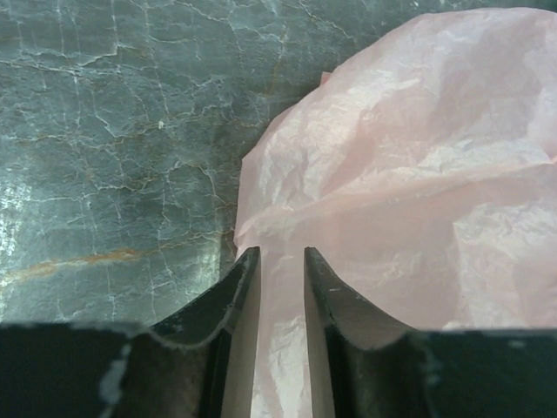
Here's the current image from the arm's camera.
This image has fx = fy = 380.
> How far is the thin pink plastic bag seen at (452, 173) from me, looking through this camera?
Roughly 0.168 m from the viewpoint.
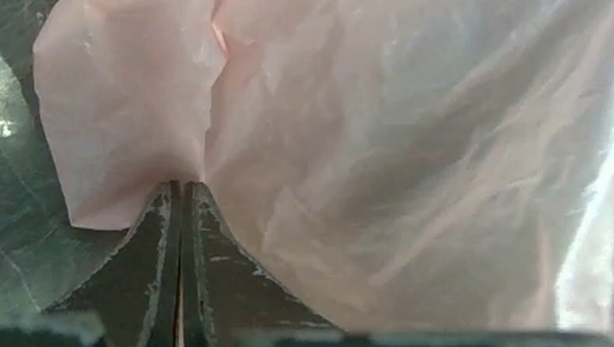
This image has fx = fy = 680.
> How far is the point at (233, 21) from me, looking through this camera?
Roughly 0.150 m from the viewpoint.
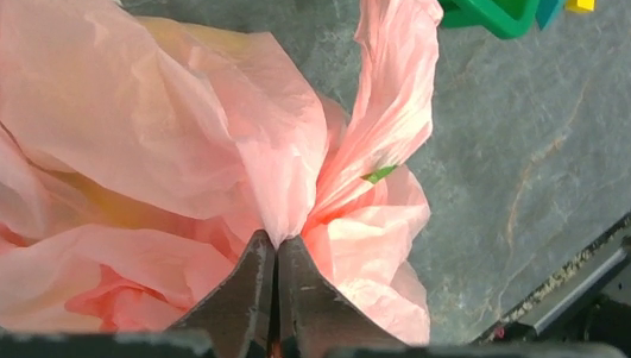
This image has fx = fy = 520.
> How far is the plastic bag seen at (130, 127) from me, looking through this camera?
Roughly 0.174 m from the viewpoint.
